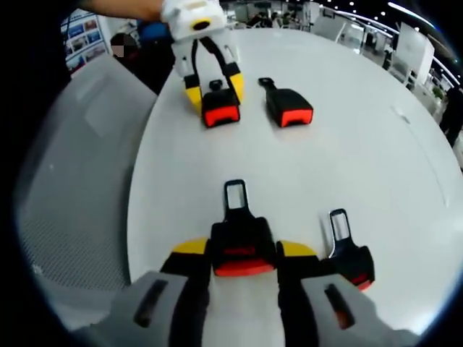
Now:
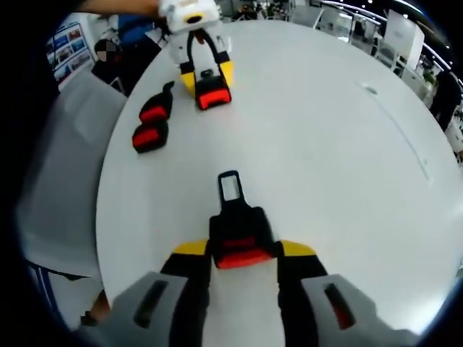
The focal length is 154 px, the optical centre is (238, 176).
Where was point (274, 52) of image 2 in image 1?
[318, 69]
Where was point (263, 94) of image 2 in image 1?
[331, 120]
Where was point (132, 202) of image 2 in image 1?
hidden
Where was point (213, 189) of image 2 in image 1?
[312, 228]
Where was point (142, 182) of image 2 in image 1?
[211, 215]
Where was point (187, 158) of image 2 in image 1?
[276, 189]
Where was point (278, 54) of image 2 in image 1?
[323, 72]
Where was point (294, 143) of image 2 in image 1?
[368, 179]
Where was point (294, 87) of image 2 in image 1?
[353, 115]
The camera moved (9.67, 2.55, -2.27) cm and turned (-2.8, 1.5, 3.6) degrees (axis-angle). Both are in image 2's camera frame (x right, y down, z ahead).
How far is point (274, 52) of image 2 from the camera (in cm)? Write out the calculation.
In image 1: (318, 69)
Lens distortion: too large to triangulate
Depth ≈ 33.0 cm
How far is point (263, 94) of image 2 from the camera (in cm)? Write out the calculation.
In image 1: (331, 120)
Lens distortion: too large to triangulate
Depth ≈ 22.2 cm
